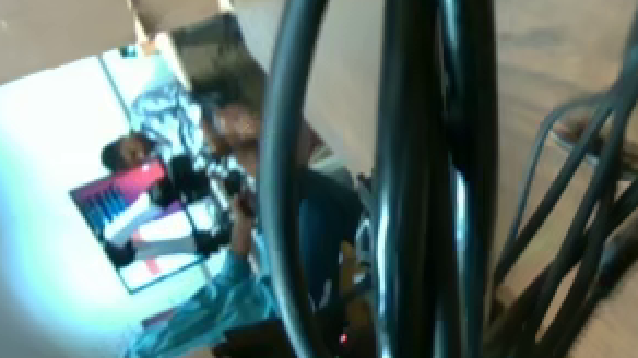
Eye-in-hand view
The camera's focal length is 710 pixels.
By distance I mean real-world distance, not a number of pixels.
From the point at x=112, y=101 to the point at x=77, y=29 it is 299 centimeters.
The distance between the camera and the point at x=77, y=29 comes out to 83 centimeters.
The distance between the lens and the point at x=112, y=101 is 372 centimeters.
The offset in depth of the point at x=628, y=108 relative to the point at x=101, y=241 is -277 centimeters.
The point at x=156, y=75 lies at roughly 383 centimeters from the camera.
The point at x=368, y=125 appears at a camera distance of 52 centimeters.
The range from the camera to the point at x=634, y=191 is 21 centimeters.
